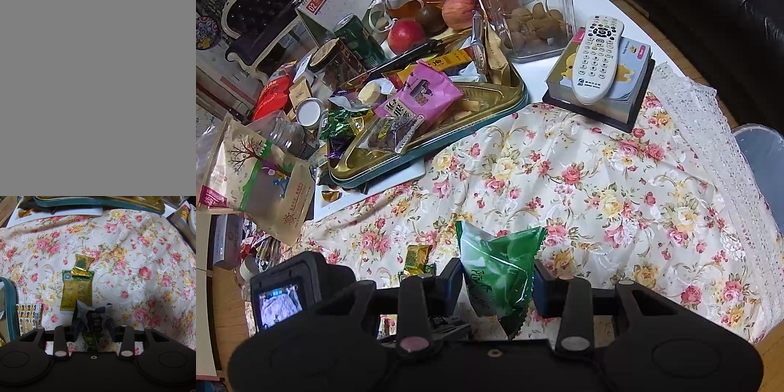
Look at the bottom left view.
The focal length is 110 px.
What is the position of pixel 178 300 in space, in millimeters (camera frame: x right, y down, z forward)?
(171, 14, 192)

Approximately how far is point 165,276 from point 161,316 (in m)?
0.079

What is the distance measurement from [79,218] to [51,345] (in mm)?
242

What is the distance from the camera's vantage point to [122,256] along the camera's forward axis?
0.192 meters

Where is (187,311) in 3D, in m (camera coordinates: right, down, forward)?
(0.205, 0.039, 0.193)

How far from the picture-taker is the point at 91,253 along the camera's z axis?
0.188 metres

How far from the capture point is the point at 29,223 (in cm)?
16.4

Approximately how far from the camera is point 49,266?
0.182m

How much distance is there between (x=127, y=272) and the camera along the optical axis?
0.186 m

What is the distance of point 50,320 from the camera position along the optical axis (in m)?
0.176

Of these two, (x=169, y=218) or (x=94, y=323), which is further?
(x=169, y=218)

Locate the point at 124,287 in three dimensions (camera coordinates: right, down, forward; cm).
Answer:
(4.4, -1.1, 18.5)

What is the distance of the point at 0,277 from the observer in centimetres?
14.7

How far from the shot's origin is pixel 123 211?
177 millimetres

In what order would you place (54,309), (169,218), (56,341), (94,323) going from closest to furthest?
(56,341)
(94,323)
(54,309)
(169,218)

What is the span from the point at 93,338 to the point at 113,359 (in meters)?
0.108

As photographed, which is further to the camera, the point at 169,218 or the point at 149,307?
the point at 169,218

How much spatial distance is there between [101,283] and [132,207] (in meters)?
0.177

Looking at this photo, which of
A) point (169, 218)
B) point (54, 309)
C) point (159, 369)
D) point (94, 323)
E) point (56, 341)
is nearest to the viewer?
point (159, 369)

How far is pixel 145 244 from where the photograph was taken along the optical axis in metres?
0.192

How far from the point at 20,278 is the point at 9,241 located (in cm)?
9.9

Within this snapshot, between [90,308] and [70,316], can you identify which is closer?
[90,308]

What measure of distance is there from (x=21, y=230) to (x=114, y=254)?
0.199 meters
